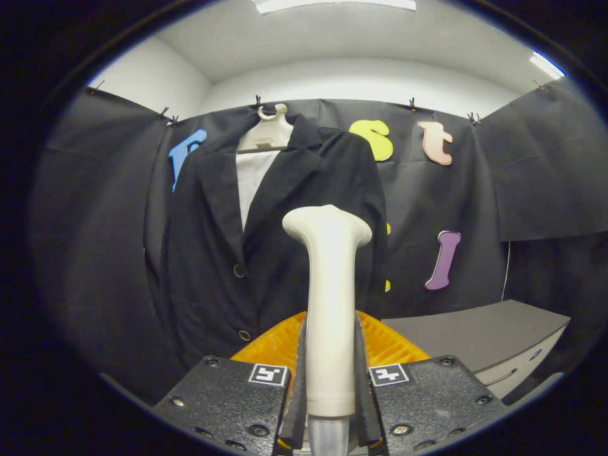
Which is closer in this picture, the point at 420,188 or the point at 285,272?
the point at 285,272

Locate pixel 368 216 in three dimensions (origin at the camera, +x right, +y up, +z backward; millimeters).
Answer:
(103, 22, -323)

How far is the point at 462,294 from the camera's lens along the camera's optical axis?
0.73 metres

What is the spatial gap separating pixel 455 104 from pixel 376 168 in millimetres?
1122

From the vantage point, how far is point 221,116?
0.96m

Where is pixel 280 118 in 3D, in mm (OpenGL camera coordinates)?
(-61, 281, -403)

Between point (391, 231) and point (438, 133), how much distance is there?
0.64m

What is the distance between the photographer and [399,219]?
0.77m

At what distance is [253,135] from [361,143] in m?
0.23

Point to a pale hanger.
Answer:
(268, 136)

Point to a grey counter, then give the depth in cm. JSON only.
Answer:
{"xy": [486, 332], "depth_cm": 27.4}

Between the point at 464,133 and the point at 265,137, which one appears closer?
the point at 265,137

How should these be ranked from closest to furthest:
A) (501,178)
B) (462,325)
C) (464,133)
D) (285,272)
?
(285,272), (462,325), (501,178), (464,133)

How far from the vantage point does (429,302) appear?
76.9 centimetres

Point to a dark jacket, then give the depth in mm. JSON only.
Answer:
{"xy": [277, 253], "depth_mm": 318}

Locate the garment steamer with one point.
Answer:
(328,304)

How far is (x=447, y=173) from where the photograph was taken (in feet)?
2.48

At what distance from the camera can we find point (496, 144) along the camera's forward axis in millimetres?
605

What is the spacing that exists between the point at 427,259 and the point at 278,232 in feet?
2.38

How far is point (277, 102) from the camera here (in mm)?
942

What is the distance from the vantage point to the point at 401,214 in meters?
0.77
